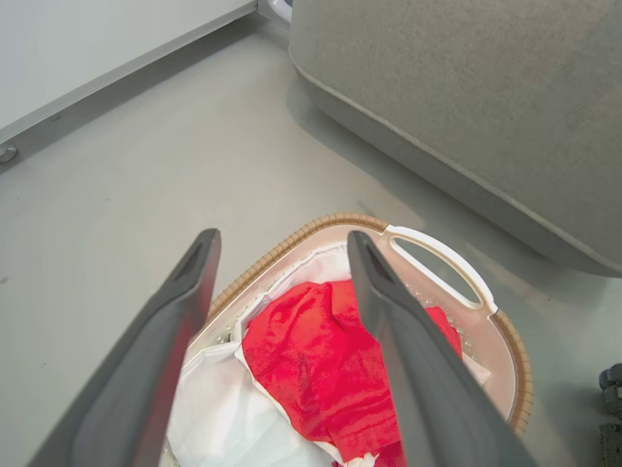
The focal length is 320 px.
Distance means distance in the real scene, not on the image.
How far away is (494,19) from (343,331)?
0.328m

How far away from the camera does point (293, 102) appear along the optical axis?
0.606 metres

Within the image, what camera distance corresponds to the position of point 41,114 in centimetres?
43.6

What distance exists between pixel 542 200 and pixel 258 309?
1.114 ft

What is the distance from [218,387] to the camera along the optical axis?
11.79 inches

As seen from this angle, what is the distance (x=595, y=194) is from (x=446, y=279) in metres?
0.197

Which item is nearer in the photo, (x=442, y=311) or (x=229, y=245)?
(x=442, y=311)

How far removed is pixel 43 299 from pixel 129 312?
122 millimetres

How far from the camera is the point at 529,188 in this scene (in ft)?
1.241

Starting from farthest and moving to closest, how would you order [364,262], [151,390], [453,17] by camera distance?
[453,17], [364,262], [151,390]

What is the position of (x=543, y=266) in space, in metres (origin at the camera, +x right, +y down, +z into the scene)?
(0.352, 0.049, 0.511)

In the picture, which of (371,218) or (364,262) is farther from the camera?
(371,218)

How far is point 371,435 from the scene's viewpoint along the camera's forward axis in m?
0.285

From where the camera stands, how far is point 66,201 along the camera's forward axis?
0.448 metres

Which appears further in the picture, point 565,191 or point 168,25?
point 168,25

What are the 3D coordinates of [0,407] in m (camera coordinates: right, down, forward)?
(-0.365, 0.207, 0.320)

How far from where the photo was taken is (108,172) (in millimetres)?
481

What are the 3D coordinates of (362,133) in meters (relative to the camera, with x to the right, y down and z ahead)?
(0.080, -0.155, 0.498)

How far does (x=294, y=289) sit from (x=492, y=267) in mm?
326

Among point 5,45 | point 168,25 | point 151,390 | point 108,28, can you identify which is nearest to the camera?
point 151,390

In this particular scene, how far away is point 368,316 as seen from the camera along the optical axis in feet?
0.293

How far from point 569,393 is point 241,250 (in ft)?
1.526

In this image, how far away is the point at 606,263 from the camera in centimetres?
38.3
